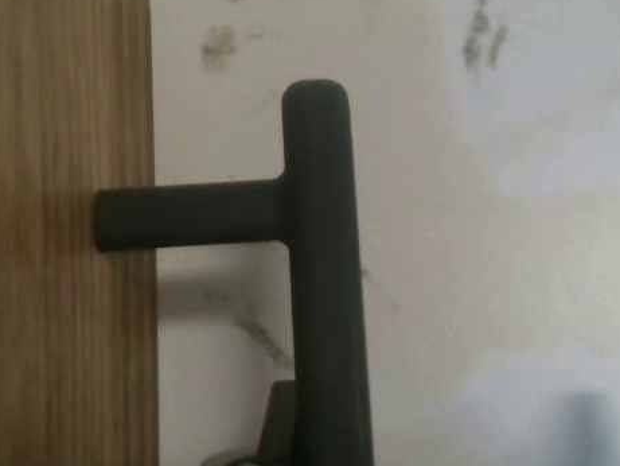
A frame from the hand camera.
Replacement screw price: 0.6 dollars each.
1. The spot at (192, 305) is how far from the black T-shaped handle at (318, 288)? In cm, please. Round it.
Close to 10 cm.
2. What's the z-distance of the spot at (219, 10) from the camera? In cm, please. Round it.
Its depth is about 26 cm.
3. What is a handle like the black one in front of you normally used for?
It is used for gripping and pulling something open or closed.
4. I'm trying to tell which is farther from the camera, the black T-shaped handle at (318, 288) or the spot at (578, 23).
It's the spot at (578, 23).
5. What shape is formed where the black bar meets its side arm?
A sideways T
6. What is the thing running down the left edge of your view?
It is a brown surface with a wood grain.
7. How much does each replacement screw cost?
0.6 dollars
8. Give the depth of the spot at (385, 287) relative to the camera. In cm, please. Round it.
I'd say 24 cm.
